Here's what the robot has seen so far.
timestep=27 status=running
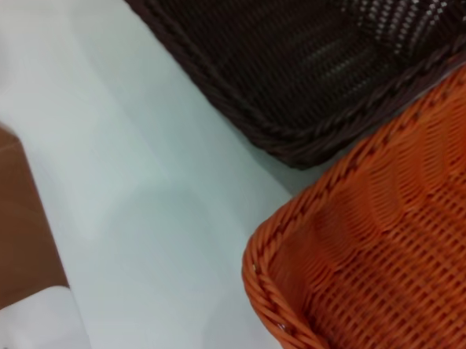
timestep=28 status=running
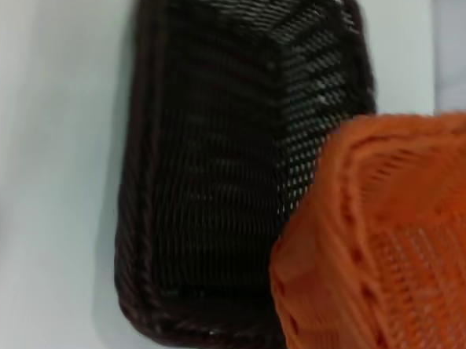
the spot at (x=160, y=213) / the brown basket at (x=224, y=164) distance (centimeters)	7.5
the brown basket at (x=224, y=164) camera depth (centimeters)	39.5
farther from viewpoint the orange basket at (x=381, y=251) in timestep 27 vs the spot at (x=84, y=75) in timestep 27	spot at (x=84, y=75) in timestep 27
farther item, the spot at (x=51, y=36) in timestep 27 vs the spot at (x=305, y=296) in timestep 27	spot at (x=51, y=36) in timestep 27
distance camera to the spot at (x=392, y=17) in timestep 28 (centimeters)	63.1
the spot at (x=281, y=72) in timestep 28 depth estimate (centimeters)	45.9
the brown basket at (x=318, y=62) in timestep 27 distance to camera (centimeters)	41.9
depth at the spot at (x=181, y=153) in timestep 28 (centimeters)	37.1
